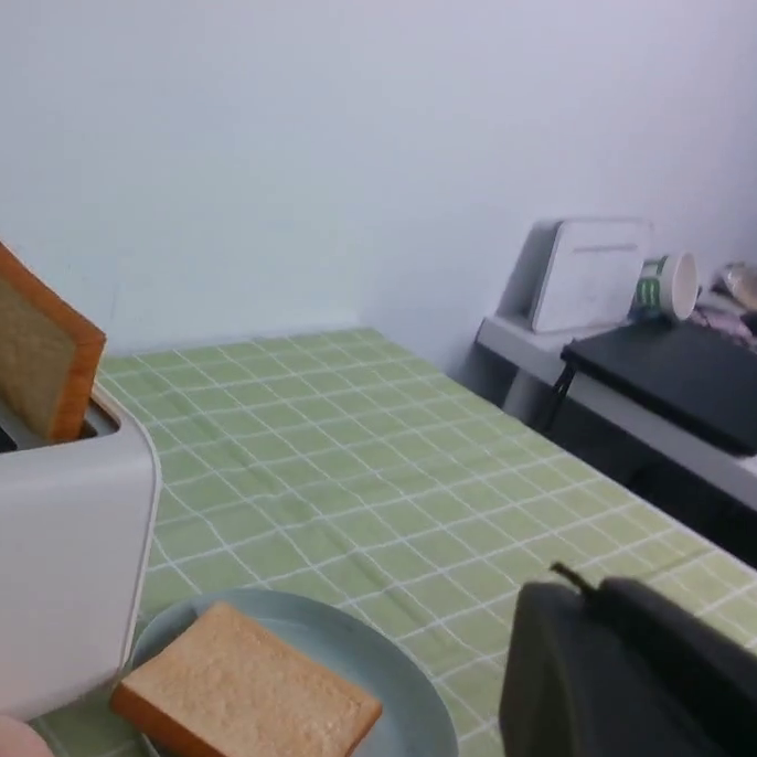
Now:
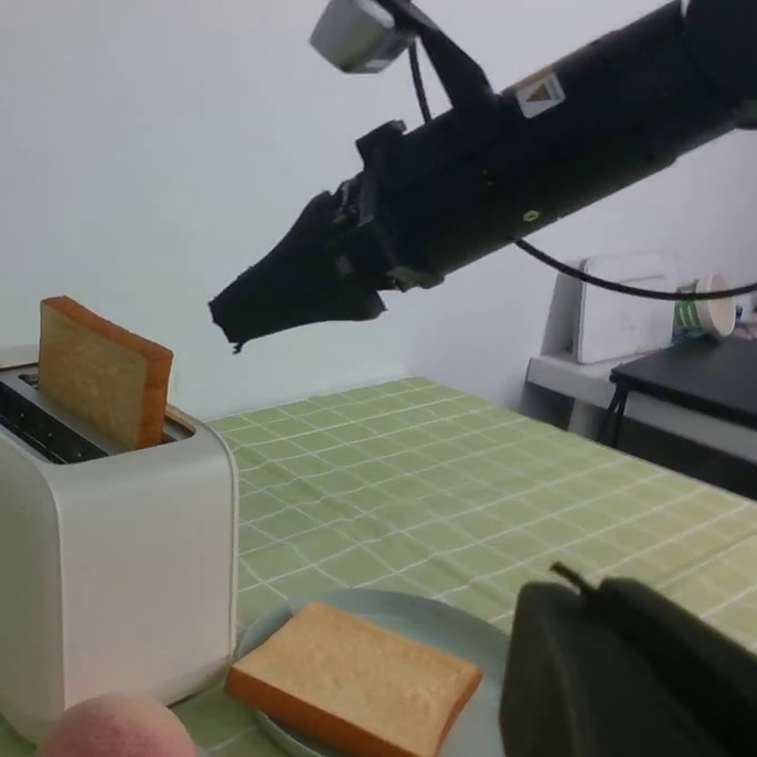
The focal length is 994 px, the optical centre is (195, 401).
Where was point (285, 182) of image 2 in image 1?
[263, 108]
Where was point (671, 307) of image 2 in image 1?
[635, 281]
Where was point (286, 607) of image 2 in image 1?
[190, 605]
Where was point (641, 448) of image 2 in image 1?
[574, 436]
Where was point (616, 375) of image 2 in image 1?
[567, 353]
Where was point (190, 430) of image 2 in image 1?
[115, 422]
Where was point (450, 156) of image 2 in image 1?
moved
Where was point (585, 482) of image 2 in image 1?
[518, 478]
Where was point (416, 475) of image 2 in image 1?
[349, 447]
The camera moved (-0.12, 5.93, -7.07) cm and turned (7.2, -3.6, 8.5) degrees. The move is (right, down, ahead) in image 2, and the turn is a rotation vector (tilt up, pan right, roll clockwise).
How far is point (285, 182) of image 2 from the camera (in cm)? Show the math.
In image 1: (263, 108)
Lens distortion: small
Without the rotation = (263, 108) rotated by (-7.2, 3.6, -8.5) degrees = (289, 227)
Shift in y = 227 - 182 = 45 px
Pixels from centre = 227 - 401 = -174 px
Depth = (focal length * move down - pixels from centre * move ahead) / shift = (994 * 5.93 - (-174) * (-7.07)) / 45 = (5894.42 - 1230.18) / 45 = 4664.24 / 45 = 103.6 cm
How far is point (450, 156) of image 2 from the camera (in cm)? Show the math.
In image 1: it moved, so can't triangulate
Depth by eye ~ 40.9 cm
